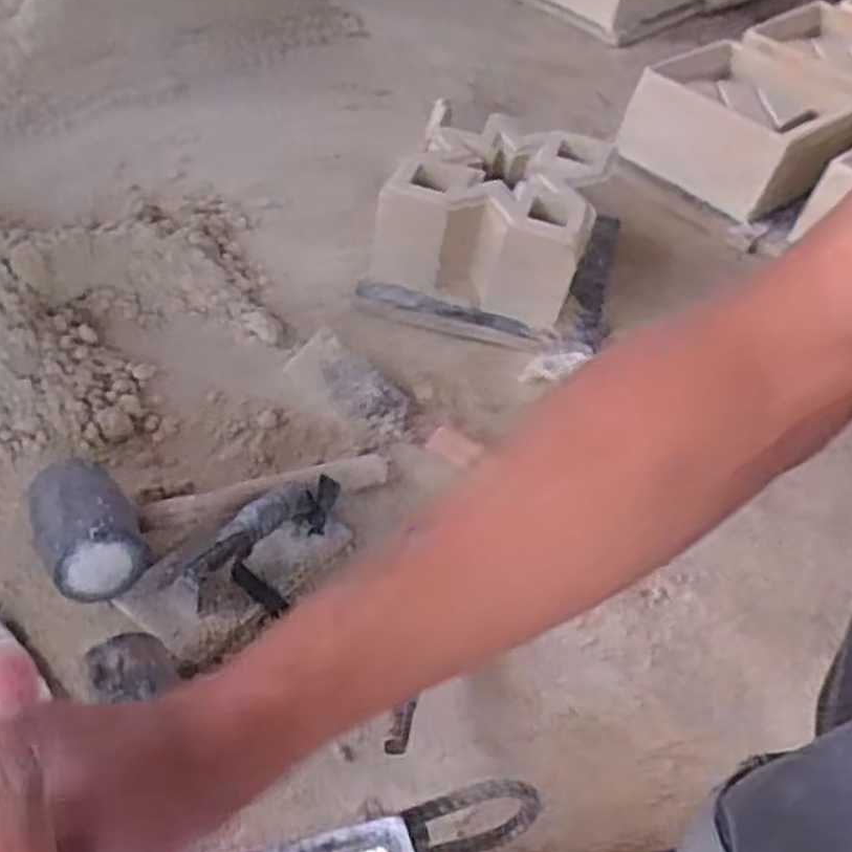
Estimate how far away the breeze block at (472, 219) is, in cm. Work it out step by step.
Edge pixels: (505, 116), (448, 321)
Real size ≈ 22.5 cm
Size in pixels = √((505 − 448)² + (321 − 116)²) = 213 px
Focal length ≈ 840 px
Distance = focal length × real size ÷ size in pixels = 840 × 22.5 ÷ 213 = 88.7 cm
